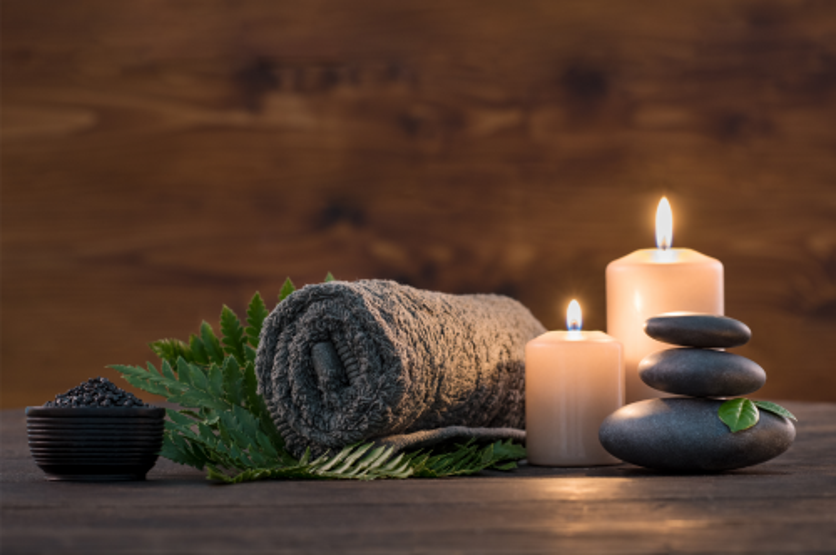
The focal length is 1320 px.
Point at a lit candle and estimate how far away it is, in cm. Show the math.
Position in the image: (657, 295)
Edges: (627, 402), (669, 204)
Size in pixels = √((669 − 627)² + (402 − 204)²) = 202 px
Physical size ≈ 13.5 cm
Depth = focal length × physical size / size in pixels = 1320 × 13.5 / 202 = 88.2 cm
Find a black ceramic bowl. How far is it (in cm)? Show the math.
Position in the image: (96, 442)
Edges: (29, 442), (161, 442)
Size in pixels = 161 − 29 = 132 px
Physical size ≈ 7.4 cm
Depth = focal length × physical size / size in pixels = 1320 × 7.4 / 132 = 74.0 cm
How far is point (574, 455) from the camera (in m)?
0.838
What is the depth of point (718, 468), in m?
0.780
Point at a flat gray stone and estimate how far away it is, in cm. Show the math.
Position in the image: (691, 437)
Edges: (599, 432), (791, 442)
Size in pixels = √((791 − 599)² + (442 − 432)²) = 192 px
Physical size ≈ 11.4 cm
Depth = focal length × physical size / size in pixels = 1320 × 11.4 / 192 = 78.4 cm
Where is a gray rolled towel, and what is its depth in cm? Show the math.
Position in the image: (393, 365)
Edges: (256, 368), (524, 361)
Size in pixels = √((524 − 256)² + (368 − 361)²) = 268 px
Physical size ≈ 16.1 cm
Depth = focal length × physical size / size in pixels = 1320 × 16.1 / 268 = 79.3 cm
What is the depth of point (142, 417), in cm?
74.5
